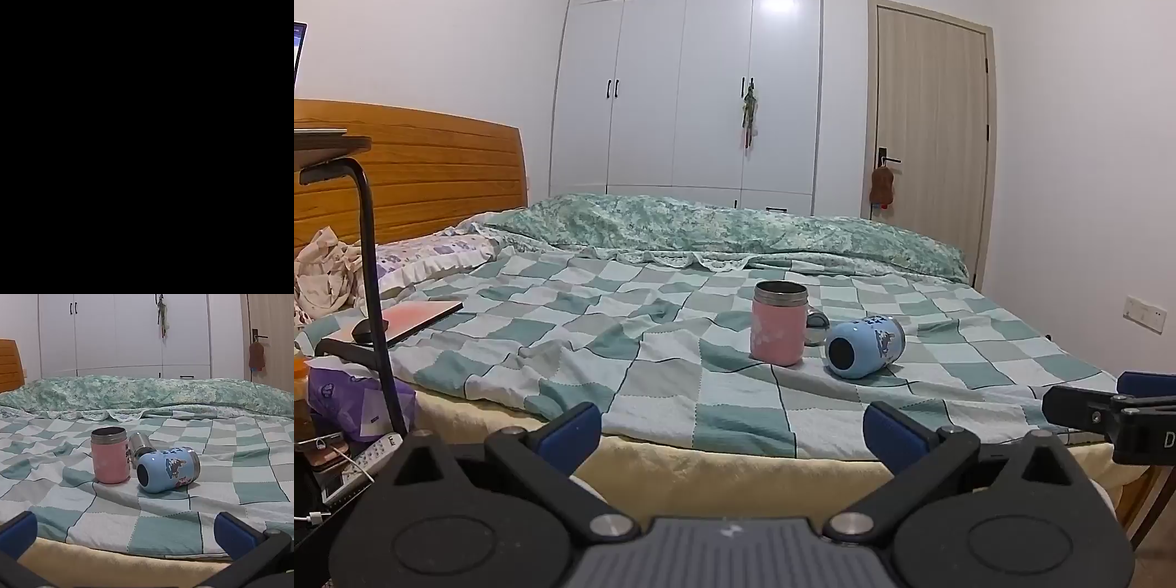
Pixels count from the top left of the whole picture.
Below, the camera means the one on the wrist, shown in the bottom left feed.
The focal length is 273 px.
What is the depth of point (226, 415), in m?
1.12
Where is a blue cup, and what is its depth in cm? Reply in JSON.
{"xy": [168, 469], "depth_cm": 51.8}
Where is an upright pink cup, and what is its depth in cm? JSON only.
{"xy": [110, 458], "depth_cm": 57.4}
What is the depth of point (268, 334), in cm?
198.2
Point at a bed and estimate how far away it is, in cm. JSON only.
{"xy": [162, 566], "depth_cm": 32.9}
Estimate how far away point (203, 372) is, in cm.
225.1
